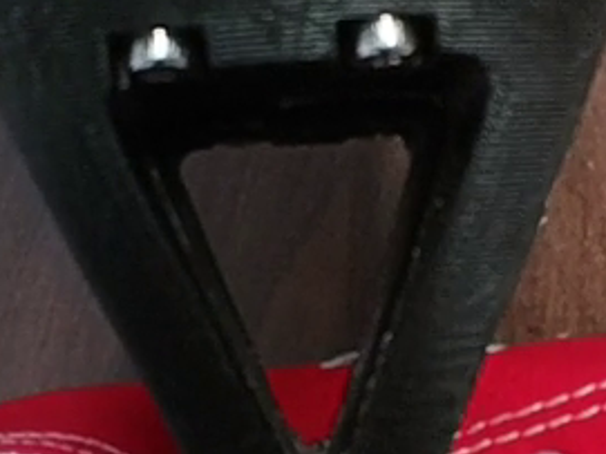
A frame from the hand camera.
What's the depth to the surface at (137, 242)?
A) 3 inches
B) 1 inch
A
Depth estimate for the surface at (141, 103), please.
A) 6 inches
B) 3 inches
B
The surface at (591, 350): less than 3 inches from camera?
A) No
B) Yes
A
